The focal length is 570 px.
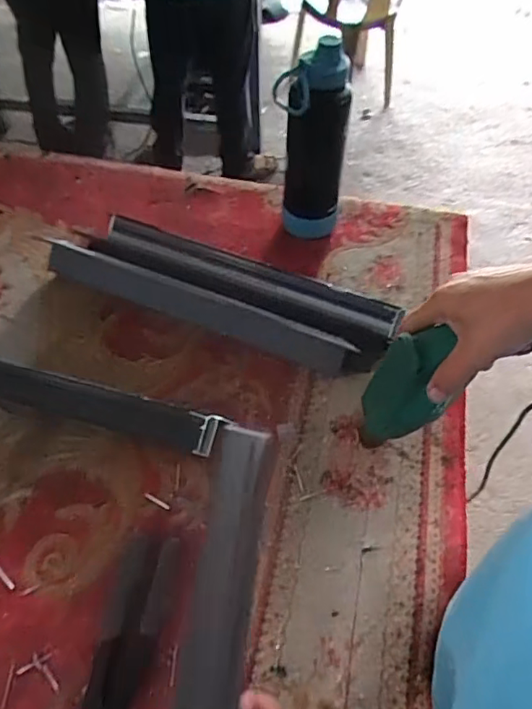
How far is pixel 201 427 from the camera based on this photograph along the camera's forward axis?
68.9 centimetres

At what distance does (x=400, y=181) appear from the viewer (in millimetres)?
2301

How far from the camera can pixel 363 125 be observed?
8.071ft

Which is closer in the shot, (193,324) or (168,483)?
(168,483)

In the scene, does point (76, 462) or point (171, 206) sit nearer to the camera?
point (76, 462)

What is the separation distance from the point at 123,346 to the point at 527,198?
1.949 metres

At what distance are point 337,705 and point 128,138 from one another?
98.84 inches

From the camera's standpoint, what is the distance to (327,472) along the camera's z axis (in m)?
0.688

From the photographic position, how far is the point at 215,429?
69.6 centimetres

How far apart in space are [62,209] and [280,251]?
39.7 cm

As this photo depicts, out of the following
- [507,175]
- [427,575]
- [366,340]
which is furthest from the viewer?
[507,175]

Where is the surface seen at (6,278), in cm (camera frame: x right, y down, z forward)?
(-40.7, -12.0, 88.6)

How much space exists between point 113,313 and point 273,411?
11.00 inches

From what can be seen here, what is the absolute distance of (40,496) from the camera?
2.190 feet

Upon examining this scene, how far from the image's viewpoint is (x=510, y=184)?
224.5 centimetres

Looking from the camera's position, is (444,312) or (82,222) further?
(82,222)

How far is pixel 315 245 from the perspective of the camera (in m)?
0.953

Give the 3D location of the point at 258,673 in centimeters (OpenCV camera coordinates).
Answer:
(-0.7, 31.4, 55.7)

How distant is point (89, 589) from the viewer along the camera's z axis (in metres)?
0.596

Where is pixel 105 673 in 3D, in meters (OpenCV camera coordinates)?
(-0.154, 0.307, 0.543)

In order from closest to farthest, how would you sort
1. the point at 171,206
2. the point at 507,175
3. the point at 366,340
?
the point at 366,340
the point at 171,206
the point at 507,175

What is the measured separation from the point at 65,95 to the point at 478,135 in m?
1.721

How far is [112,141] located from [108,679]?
251.6 centimetres
